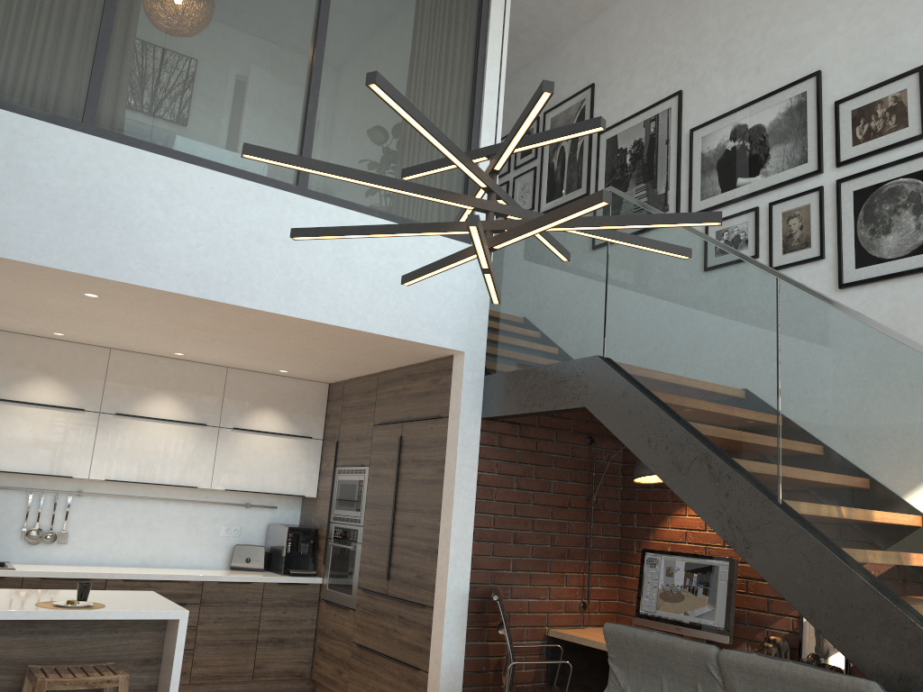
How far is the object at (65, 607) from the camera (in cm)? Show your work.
Endpoints: (35, 605), (105, 605)
Physical size ≈ 32.8 cm
Size in pixels = 105 - 35 = 70 px
Focal length ≈ 800 px
Distance from the camera = focal length · physical size / size in pixels = 800 · 32.8 / 70 = 374.9 cm
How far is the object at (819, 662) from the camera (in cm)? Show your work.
Endpoints: (803, 658), (844, 673)
Physical size ≈ 21.8 cm
Size in pixels = √((844 - 803)² + (673 - 658)²) = 44 px
Distance from the camera = focal length · physical size / size in pixels = 800 · 21.8 / 44 = 396.4 cm
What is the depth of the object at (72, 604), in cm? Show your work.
Endpoints: (52, 602), (98, 604)
Physical size ≈ 22.0 cm
Size in pixels = √((98 - 52)² + (604 - 602)²) = 46 px
Distance from the camera = focal length · physical size / size in pixels = 800 · 22.0 / 46 = 382.6 cm
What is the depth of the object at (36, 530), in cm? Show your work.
Endpoints: (43, 494), (43, 542)
Physical size ≈ 34.9 cm
Size in pixels = 542 - 494 = 48 px
Distance from the camera = focal length · physical size / size in pixels = 800 · 34.9 / 48 = 581.7 cm
